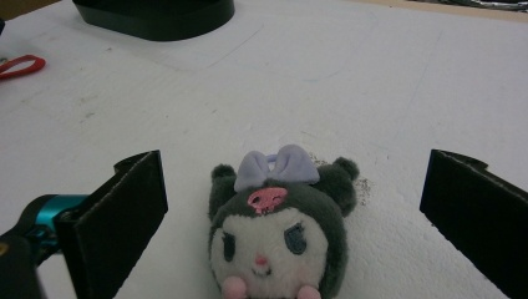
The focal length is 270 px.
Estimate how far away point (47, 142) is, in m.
0.24
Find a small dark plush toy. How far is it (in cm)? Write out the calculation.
Location: (279, 208)
Endpoints: (212, 221), (343, 221)
Apparent size = 343 − 212 = 131 px
Actual size ≈ 5.8 cm
Distance from the camera = focal length × actual size ÷ apparent size = 270 × 5.8 ÷ 131 = 12.0 cm
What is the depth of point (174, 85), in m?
0.28
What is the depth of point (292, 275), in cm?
9.9
